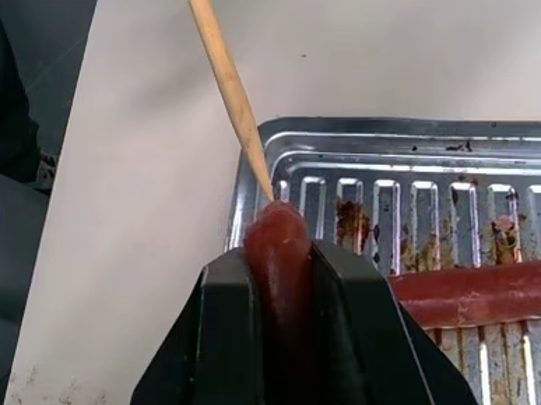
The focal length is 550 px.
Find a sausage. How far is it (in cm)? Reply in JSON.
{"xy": [534, 289], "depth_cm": 15.8}
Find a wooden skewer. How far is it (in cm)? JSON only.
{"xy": [227, 76], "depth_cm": 13.3}
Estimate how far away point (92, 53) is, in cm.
24.8
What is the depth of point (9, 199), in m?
0.38
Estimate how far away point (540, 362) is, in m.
0.16
